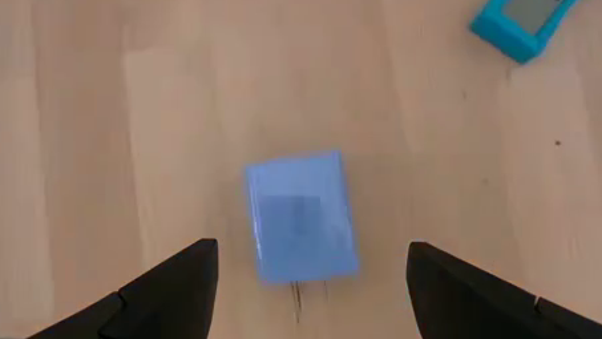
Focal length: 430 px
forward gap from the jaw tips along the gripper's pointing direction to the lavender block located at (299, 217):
3 inches
